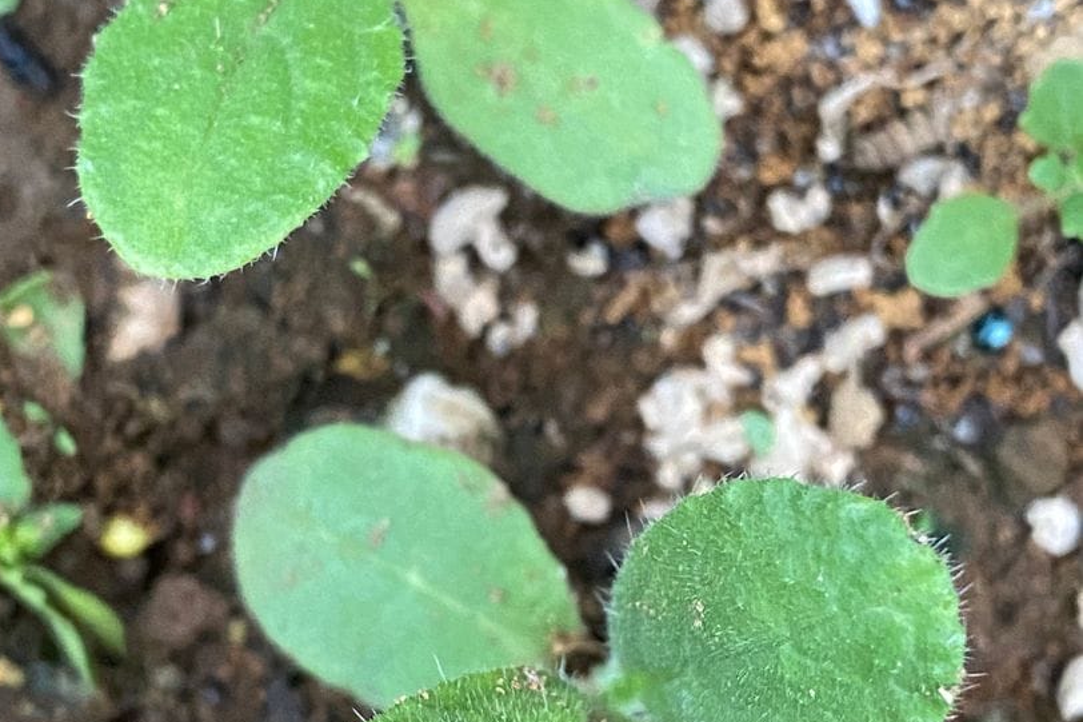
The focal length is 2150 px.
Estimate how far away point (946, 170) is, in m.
0.253
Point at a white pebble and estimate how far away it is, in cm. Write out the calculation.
Location: (443, 415)
Opposite edges: (395, 398), (498, 437)
Apparent size = √((498 - 395)² + (437 - 398)²) = 110 px
Physical size ≈ 1.3 cm
Depth = focal length × physical size / apparent size = 2150 × 1.3 / 110 = 25.4 cm
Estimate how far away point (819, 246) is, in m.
0.256
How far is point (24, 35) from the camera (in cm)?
25.6
